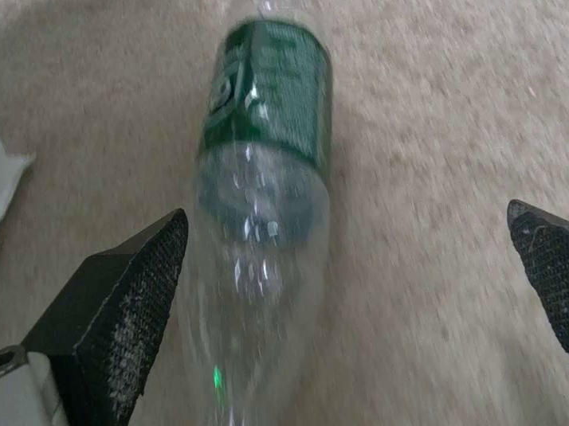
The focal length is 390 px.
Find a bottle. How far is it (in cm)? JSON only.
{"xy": [257, 252], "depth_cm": 14.6}
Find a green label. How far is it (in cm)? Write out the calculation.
Position in the image: (272, 80)
Edge pixels: (267, 144), (290, 23)
Size in pixels = sqrt((290 - 267)^2 + (144 - 23)^2) = 123 px
Physical size: about 4.9 cm
Distance = focal length * physical size / size in pixels = 390 * 4.9 / 123 = 15.5 cm
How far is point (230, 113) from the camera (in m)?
0.15
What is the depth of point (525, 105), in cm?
23.3
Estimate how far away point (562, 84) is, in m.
0.24
